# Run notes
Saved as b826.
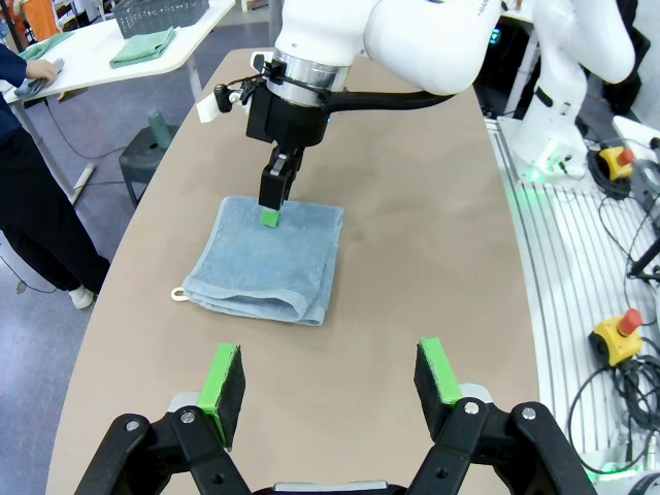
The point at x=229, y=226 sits 20.9 in from the camera.
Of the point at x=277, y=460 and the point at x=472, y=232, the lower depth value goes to the point at x=277, y=460.
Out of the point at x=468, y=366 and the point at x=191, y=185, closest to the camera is the point at x=468, y=366.
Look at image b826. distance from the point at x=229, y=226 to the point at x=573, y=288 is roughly 25.1 in
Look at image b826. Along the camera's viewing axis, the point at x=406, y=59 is 12.9 in out.
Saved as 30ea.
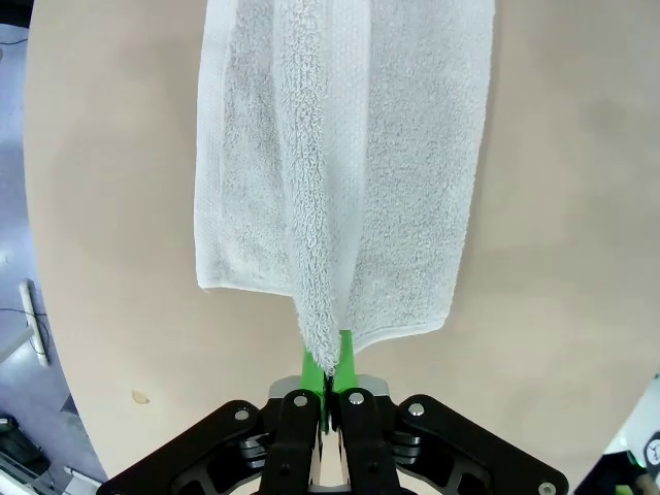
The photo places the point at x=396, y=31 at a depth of 6.8 in.
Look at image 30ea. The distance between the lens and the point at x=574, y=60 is 6.9 in.
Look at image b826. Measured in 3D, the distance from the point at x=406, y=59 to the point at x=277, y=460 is 17.1 in.
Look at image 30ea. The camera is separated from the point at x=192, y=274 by 9.9 in.
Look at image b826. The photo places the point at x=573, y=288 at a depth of 24.4 in.
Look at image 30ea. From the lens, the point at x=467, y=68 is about 7.1 in away.
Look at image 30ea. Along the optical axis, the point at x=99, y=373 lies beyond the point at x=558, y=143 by 4.2 in.
